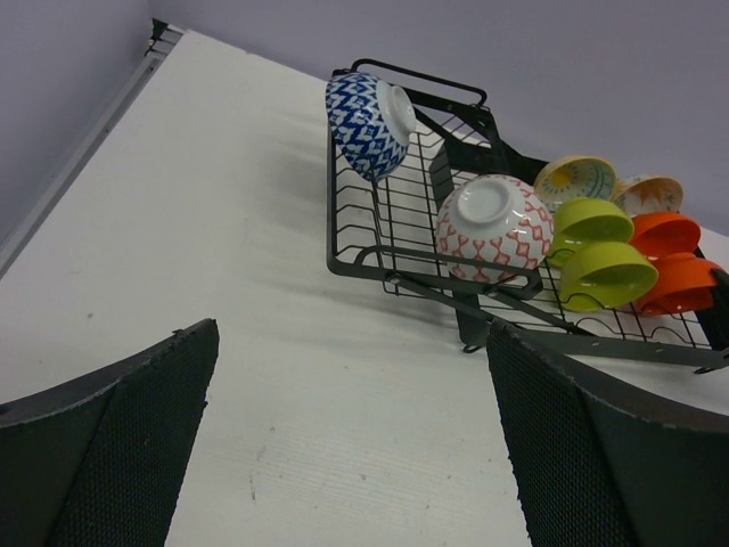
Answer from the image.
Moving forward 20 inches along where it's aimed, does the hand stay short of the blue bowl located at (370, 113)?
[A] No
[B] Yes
[A] No
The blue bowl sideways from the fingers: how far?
Right: 0.4 inches
